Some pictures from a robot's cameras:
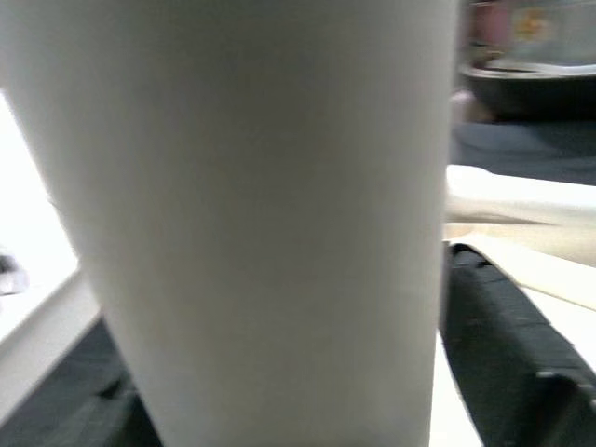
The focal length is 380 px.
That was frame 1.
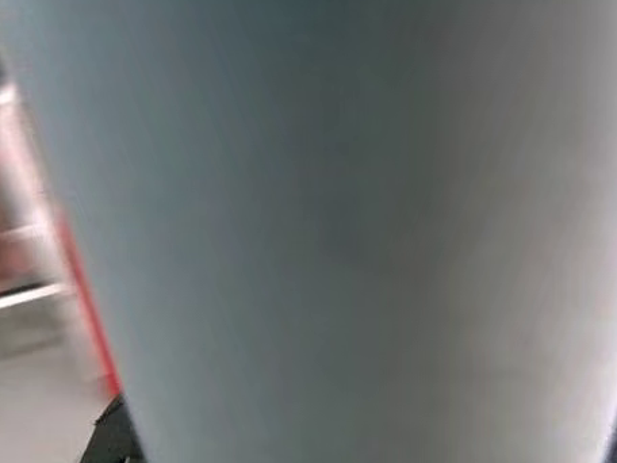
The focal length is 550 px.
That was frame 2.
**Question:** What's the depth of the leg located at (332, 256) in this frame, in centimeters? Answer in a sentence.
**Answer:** It's about 4.6 cm away.

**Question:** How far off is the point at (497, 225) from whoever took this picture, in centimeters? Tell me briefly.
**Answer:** About 4.5 cm from the camera.

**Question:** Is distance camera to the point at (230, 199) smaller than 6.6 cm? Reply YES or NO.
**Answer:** YES

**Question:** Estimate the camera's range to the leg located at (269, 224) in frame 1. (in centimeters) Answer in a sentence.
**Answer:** The leg located at (269, 224) in frame 1 sits about 4.7 cm away.

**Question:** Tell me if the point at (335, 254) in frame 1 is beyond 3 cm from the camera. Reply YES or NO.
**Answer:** YES

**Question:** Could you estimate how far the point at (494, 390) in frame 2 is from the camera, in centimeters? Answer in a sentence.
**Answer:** The camera is 5.2 cm from the point at (494, 390) in frame 2.

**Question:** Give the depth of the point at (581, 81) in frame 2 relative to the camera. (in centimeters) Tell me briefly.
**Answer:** Looks like 4.1 cm.

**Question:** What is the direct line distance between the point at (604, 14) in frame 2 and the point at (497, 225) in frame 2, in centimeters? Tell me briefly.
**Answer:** Close to 1.7 cm.

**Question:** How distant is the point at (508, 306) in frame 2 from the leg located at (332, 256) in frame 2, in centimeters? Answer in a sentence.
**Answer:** They're about 1.6 cm apart.

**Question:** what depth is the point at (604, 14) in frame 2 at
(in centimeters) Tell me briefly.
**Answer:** Roughly 4.0 cm.

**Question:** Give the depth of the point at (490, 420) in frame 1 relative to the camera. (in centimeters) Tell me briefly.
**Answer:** Roughly 6.6 cm from the viewpoint.

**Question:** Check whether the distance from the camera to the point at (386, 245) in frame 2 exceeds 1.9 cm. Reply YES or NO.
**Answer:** YES

